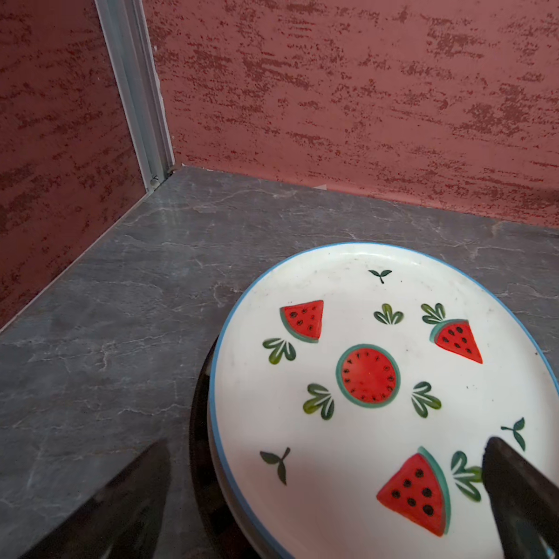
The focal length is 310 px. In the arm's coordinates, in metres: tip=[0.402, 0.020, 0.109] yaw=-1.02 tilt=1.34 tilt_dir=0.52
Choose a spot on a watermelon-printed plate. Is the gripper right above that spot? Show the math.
Watermelon-printed plate: pixel (374, 364)
Where the gripper would land: (308, 525)
Offset right in the picture ≈ 0.039 m
Offset up in the picture ≈ 0.081 m
Picture right, in the arm's axes = (cos(yaw), sin(yaw)) = (cos(-1.02), sin(-1.02)) = (0.523, -0.852)
Picture up, in the arm's axes = (-sin(yaw), cos(yaw)) = (0.852, 0.523)
Move = offset right × picture right + offset up × picture up = 0.039 × (0.523, -0.852) + 0.081 × (0.852, 0.523) = (0.089, 0.009) m
New position = tip + move = (0.402, 0.020) + (0.089, 0.009) = (0.491, 0.029) m
Length of the move = √(0.089² + 0.009²) = 0.089 m
Lined up (within 0.02 m)? 0.089 ≥ 0.02, so no
